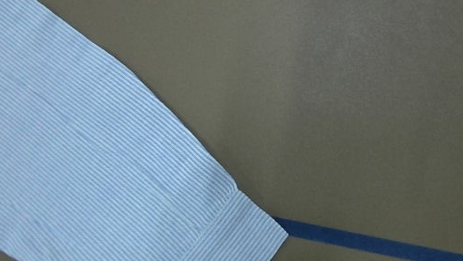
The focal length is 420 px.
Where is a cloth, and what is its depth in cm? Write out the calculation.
Location: (110, 201)
Endpoints: (18, 260), (148, 89)
Span in pixels = √((148 - 18)² + (260 - 89)²) = 215 px
Physical span ≈ 14.1 cm
Depth = focal length × physical span / span in pixels = 420 × 14.1 / 215 = 27.5 cm
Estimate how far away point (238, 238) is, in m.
0.266
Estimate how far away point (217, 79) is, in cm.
27.6
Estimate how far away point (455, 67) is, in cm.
26.5
